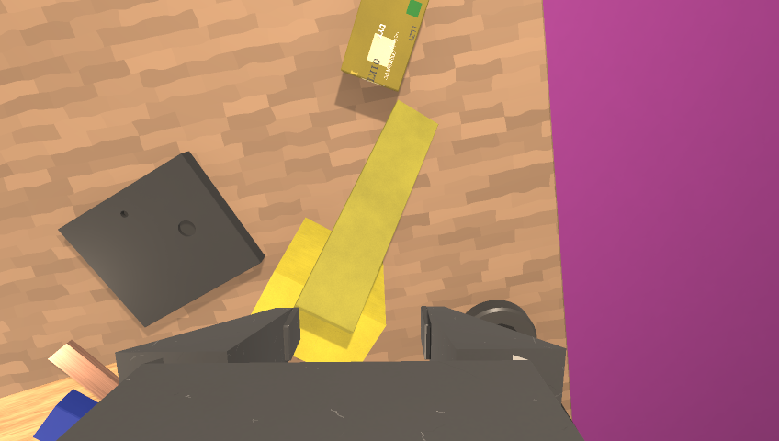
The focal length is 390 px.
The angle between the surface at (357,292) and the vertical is 47°.
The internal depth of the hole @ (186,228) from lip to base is 0.004 meters.
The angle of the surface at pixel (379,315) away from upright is 0°.
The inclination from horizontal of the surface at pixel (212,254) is 0°.
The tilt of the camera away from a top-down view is 18°.
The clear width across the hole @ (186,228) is 0.017 meters.
